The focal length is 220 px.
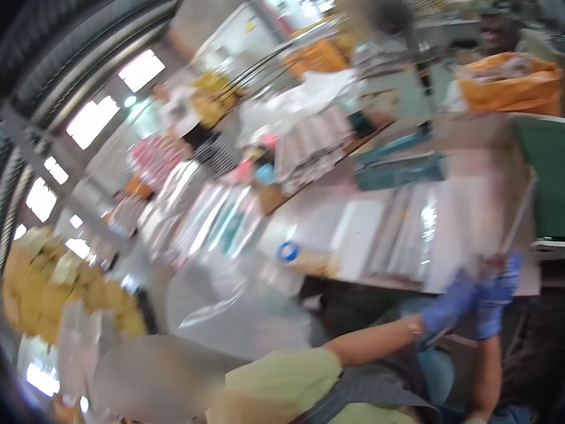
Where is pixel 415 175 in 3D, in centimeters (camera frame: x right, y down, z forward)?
(39.9, -10.7, 56.0)

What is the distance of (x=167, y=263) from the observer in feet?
5.093

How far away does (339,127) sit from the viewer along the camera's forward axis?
71.4cm

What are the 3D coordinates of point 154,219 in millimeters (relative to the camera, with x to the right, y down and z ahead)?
(-1320, 90, 1963)

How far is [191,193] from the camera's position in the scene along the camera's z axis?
5.737 feet

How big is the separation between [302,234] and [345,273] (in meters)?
0.217

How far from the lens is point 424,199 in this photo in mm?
510

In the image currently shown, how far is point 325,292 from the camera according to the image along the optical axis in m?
0.977

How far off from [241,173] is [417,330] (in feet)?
4.064

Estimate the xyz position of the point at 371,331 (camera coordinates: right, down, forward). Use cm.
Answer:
(13.8, 19.6, 29.3)

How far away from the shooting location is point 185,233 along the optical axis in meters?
1.426

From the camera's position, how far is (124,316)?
7.554ft

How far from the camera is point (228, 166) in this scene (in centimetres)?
136.5

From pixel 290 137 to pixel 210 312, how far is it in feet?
2.310

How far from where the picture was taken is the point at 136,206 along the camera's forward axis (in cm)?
565.9
